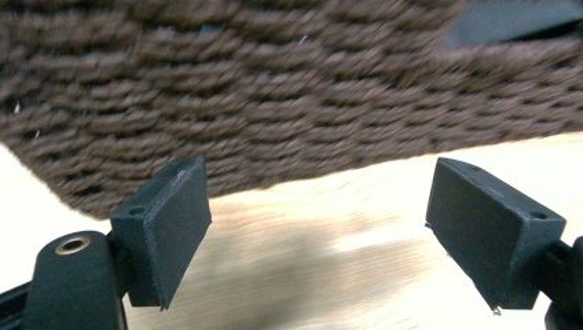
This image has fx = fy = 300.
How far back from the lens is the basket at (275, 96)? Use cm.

11 cm

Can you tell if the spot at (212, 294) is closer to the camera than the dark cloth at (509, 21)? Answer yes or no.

Yes

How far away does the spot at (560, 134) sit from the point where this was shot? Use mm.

203 mm

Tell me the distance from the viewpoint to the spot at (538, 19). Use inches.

7 in

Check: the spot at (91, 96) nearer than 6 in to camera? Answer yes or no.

Yes

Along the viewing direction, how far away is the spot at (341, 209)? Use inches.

6 in

